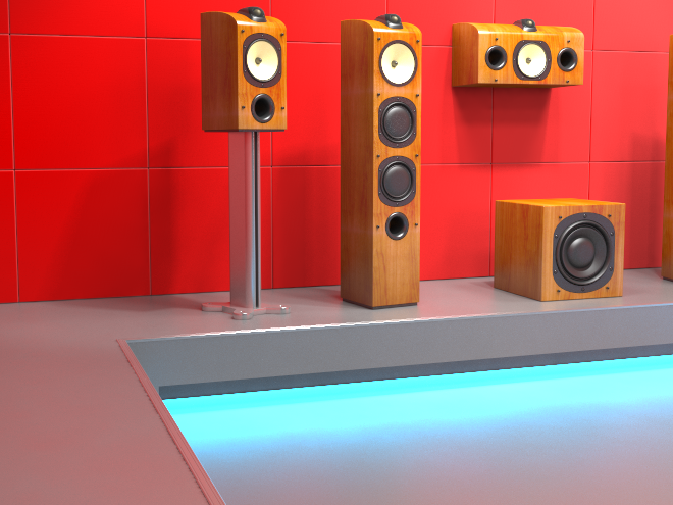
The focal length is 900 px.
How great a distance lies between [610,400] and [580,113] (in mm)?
1558

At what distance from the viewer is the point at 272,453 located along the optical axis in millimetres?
2489

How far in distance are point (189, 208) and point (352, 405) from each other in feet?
3.60

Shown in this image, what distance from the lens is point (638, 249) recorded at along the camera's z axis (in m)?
4.31

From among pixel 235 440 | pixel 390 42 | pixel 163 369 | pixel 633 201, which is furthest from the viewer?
pixel 633 201

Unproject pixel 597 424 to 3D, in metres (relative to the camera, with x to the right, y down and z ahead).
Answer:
(0.78, 0.52, 2.78)

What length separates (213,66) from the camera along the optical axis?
3.07 m

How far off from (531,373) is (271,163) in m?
1.29

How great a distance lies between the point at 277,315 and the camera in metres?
3.14

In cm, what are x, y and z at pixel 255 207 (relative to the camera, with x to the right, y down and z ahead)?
(-28, -16, 313)

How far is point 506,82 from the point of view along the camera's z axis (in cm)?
371

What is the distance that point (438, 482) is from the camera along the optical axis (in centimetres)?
230

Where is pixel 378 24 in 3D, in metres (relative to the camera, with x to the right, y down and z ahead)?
(0.15, -0.80, 3.17)

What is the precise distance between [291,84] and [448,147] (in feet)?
2.47

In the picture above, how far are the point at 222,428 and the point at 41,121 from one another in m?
1.41

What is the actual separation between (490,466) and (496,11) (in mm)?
2209

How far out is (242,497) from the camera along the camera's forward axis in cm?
218

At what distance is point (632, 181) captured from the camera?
14.0 feet

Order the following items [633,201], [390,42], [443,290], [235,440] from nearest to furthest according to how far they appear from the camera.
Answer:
[235,440], [390,42], [443,290], [633,201]

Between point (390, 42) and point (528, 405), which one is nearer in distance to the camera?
point (528, 405)

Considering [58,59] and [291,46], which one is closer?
[58,59]

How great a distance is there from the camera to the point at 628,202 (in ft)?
14.0
